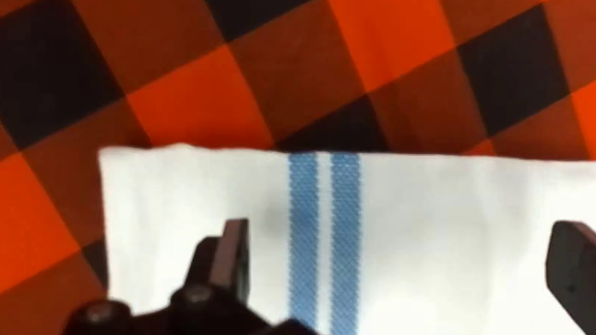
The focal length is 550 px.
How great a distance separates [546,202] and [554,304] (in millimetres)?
45

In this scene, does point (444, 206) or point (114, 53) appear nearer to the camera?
point (114, 53)

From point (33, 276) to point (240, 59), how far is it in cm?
11.0

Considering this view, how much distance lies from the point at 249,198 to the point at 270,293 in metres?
0.038

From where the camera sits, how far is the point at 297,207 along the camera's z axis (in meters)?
0.203

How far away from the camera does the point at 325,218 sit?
0.675 ft

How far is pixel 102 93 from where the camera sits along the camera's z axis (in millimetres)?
191

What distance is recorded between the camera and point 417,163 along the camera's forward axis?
210mm

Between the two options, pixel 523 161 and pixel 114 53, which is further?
pixel 523 161

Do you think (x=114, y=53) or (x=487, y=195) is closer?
(x=114, y=53)

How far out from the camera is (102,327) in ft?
0.329

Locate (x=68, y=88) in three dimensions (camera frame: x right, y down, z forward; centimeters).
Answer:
(-7.9, -2.7, 18.9)

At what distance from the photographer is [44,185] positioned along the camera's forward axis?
19.3 cm

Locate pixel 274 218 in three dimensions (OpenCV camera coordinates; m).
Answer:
(-0.009, 0.019, 0.202)

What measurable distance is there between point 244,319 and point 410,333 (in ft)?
0.431

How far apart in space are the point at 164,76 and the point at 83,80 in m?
0.027

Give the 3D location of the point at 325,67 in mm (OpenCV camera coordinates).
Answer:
(10, -37, 205)

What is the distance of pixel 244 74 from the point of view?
199mm

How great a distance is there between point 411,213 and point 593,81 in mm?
96

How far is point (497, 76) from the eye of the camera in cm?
21.8

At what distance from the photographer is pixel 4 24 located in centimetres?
18.1
